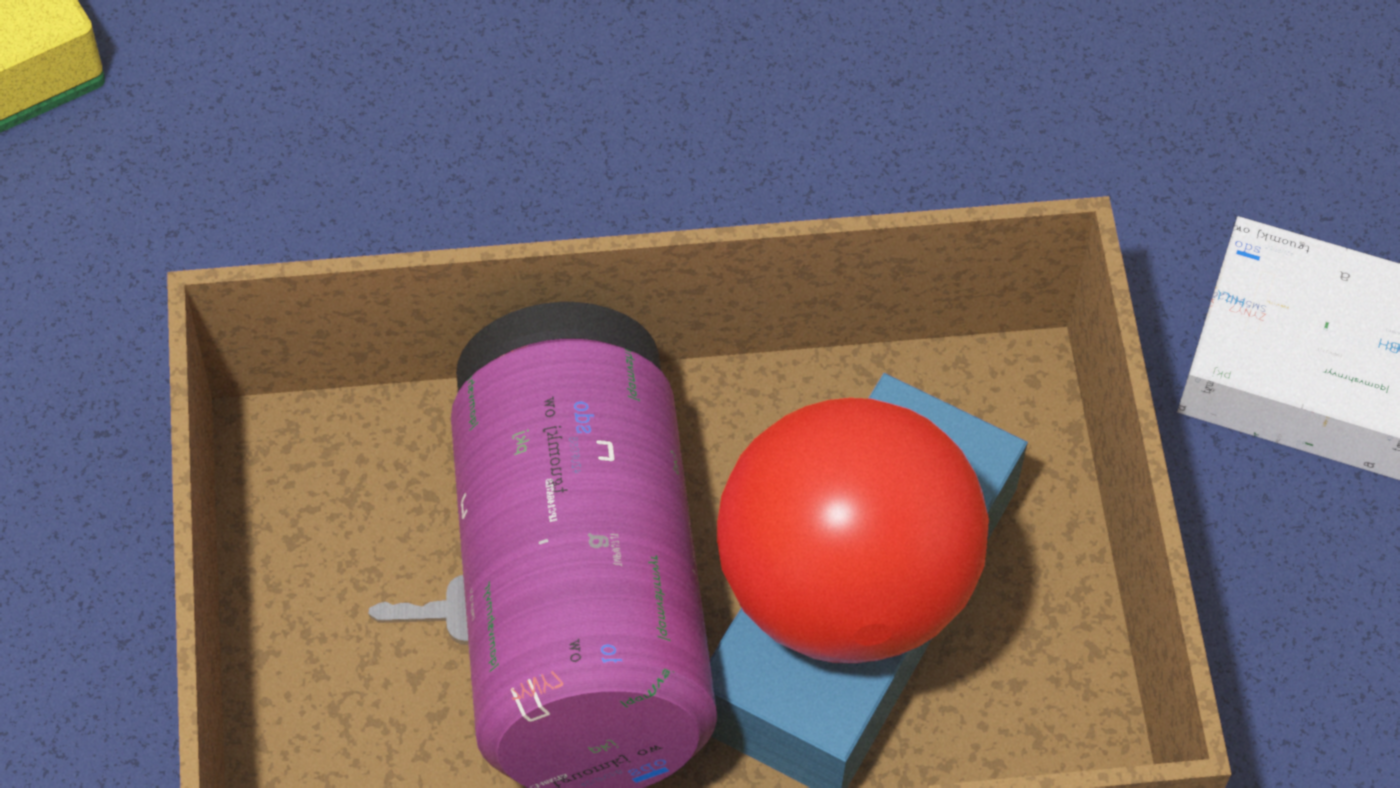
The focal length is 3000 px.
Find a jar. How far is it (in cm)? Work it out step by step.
Location: (577, 553)
Endpoints: (462, 555), (692, 537)
Span in the image = √((692 - 462)² + (555 - 537)²) = 231 px
Physical span ≈ 7.0 cm
Distance = focal length · physical span / span in the image = 3000 · 7.0 / 231 = 90.9 cm
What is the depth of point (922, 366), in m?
1.01
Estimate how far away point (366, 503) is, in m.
0.98
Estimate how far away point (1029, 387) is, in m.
1.01
